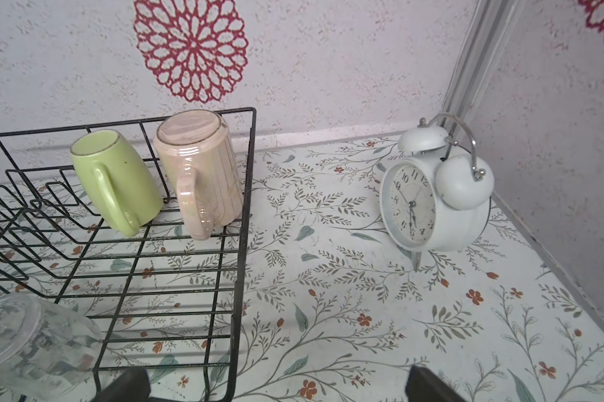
Suppose a robot drags the cup a little to the left. Relative to the image, is that toward the centre or away from the centre?
Answer: Away from the centre.
To keep clear of the pale yellow-green mug, should the operator jog the gripper to the right or left, as seen in the camera image?
Answer: Right.
